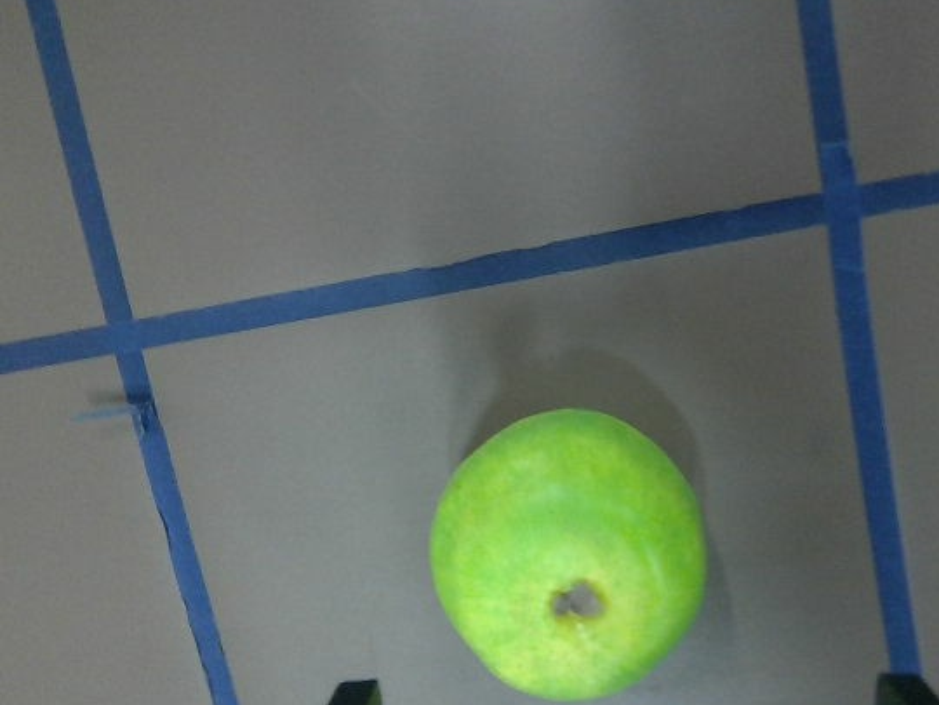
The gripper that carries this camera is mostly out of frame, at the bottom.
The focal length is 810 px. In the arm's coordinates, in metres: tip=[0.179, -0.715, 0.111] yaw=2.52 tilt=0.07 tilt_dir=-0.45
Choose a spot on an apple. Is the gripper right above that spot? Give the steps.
Apple: pixel (569, 554)
Where the gripper would land: (624, 606)
Error right in the image ≈ -0.014 m
Error up in the image ≈ 0.015 m
Image right, in the arm's axes = (cos(yaw), sin(yaw)) = (cos(2.52), sin(2.52)) = (-0.813, 0.582)
Image up, in the arm's axes = (-sin(yaw), cos(yaw)) = (-0.582, -0.813)
Move = error right × image right + error up × image up = -0.014 × (-0.813, 0.582) + 0.015 × (-0.582, -0.813) = (0.003, -0.020) m
New position = tip + move = (0.179, -0.715) + (0.003, -0.020) = (0.182, -0.735) m
Length of the move = √(0.003² + (-0.020)²) = 0.02022 m
Lined up (within 0.02 m)? 0.02022 ≥ 0.02, so no
